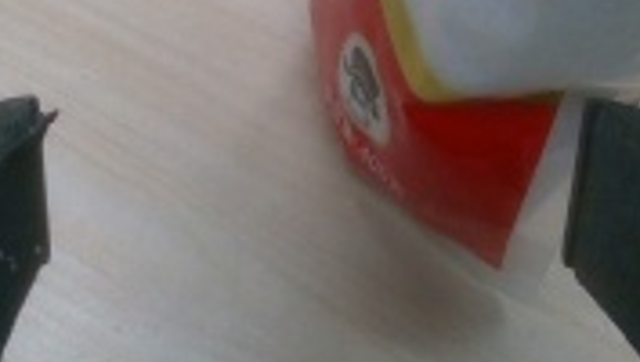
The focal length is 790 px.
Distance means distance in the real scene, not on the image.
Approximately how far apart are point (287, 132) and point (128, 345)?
6.5 cm

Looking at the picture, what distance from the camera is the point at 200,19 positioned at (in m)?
0.21

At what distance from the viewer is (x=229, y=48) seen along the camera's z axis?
20.3cm

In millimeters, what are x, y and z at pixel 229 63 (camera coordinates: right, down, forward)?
(-24, -31, 201)

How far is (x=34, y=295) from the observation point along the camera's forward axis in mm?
156

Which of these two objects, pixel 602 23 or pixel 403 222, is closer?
pixel 602 23

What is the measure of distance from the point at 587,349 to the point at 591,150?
0.278 ft

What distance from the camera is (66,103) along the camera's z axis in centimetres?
18.4

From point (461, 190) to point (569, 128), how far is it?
25mm

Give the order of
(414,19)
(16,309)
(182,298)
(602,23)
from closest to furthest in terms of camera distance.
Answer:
(16,309) < (602,23) < (414,19) < (182,298)

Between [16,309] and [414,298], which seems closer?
[16,309]

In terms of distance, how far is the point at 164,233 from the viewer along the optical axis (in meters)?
0.17

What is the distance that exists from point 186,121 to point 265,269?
0.04m

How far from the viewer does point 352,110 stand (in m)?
0.16

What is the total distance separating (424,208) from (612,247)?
6.8 centimetres

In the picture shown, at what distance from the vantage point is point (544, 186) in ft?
0.47

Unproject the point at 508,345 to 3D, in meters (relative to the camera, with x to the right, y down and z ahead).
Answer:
(0.038, 0.033, 0.173)

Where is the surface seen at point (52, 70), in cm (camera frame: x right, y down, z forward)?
(-6.7, -2.7, 18.8)

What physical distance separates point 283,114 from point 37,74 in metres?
0.06

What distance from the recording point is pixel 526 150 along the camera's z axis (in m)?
0.13

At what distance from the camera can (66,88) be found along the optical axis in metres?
0.19

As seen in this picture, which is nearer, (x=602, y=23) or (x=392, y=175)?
(x=602, y=23)

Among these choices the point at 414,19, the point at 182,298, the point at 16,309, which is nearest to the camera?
the point at 16,309
